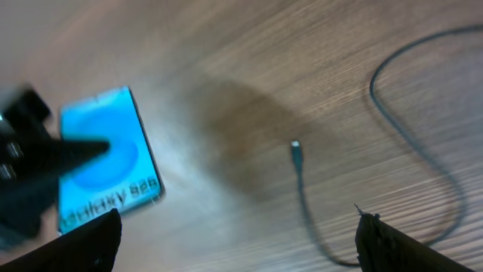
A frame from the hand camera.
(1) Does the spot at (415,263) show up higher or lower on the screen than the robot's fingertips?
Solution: Lower
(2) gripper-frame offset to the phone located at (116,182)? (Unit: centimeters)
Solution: 9.3 to the left; 3.8 down; 8.0 forward
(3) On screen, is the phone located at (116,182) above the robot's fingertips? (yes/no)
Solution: Yes
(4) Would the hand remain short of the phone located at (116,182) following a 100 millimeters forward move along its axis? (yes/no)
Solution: No
